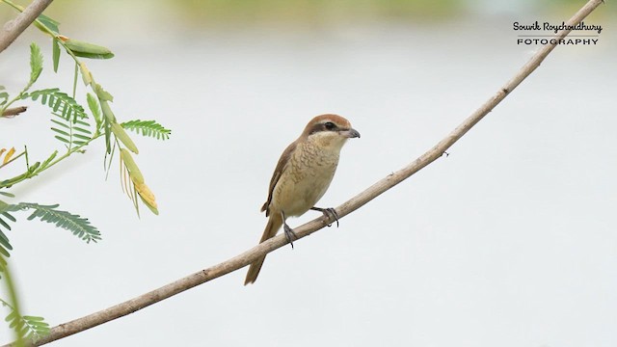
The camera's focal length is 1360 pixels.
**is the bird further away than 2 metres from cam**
no

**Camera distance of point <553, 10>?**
1.44 metres

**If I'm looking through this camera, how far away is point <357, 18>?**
1.54 metres

